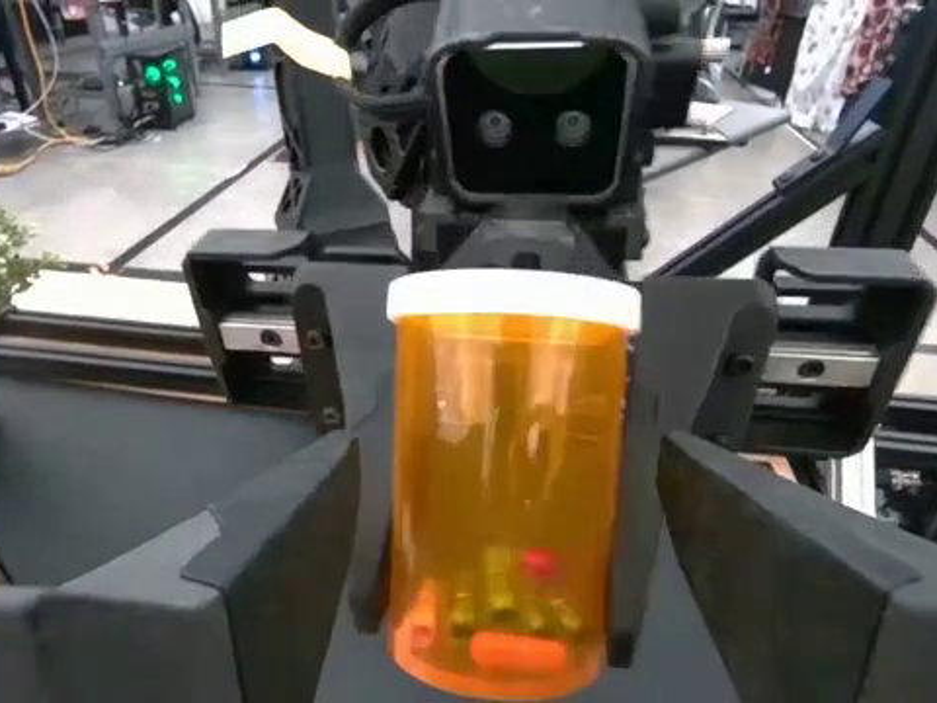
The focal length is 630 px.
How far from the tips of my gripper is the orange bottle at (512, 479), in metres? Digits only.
0.013
